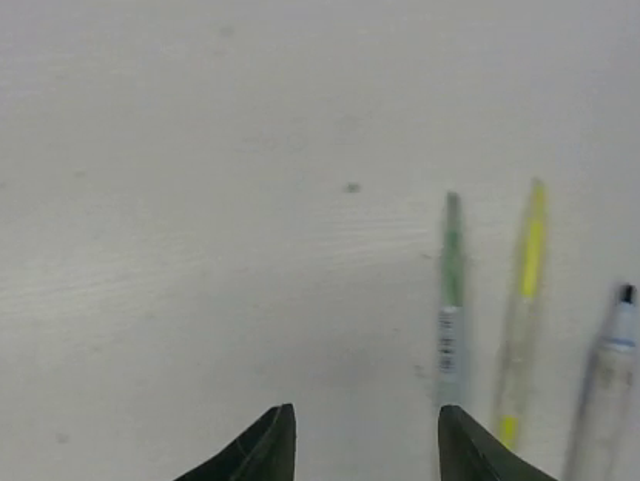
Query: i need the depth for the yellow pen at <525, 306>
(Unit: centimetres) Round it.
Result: 24 centimetres
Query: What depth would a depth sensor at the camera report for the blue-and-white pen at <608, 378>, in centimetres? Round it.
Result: 23 centimetres
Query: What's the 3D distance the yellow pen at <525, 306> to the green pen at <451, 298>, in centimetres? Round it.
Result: 3 centimetres
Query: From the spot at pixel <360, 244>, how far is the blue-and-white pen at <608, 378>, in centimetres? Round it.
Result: 12 centimetres
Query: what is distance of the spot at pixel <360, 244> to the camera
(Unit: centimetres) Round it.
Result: 25 centimetres
